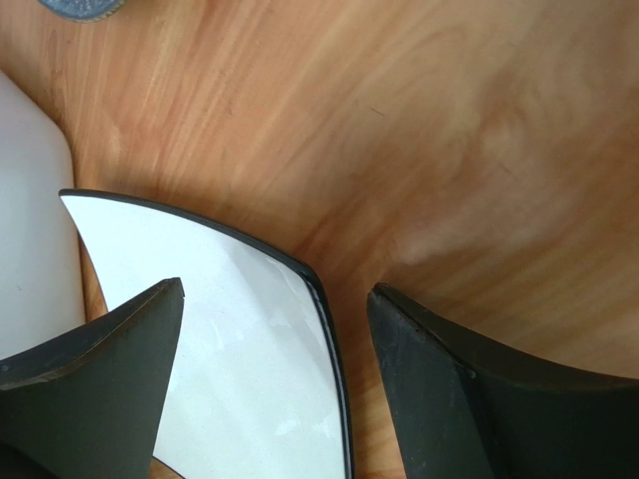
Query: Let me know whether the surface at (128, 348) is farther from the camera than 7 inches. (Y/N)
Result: N
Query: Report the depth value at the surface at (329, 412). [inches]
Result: It's 7.5 inches away.
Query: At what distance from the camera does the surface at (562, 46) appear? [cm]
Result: I'd say 9.7 centimetres.
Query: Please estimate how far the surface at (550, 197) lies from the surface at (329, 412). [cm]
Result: It's about 13.1 centimetres.
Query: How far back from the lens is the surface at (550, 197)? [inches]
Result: I'd say 4.3 inches.
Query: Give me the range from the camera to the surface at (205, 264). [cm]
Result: That's 21.1 centimetres.
